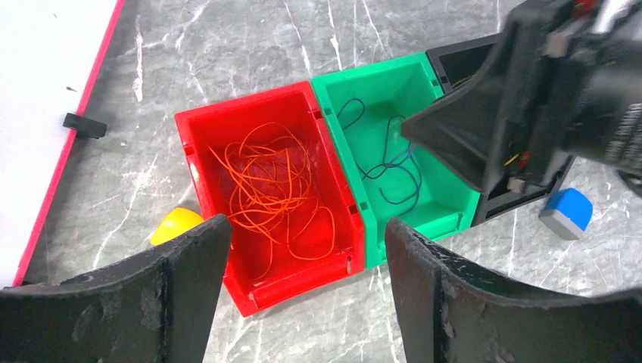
In normalised coordinates running from -1 at the left edge to +1 at the right edge, is the whiteboard @ (x=52, y=29)'s horizontal coordinate positive or negative?

negative

If this photo were rotated a quarter turn anticlockwise, which part would the whiteboard @ (x=52, y=29) end up in, top or bottom?

bottom

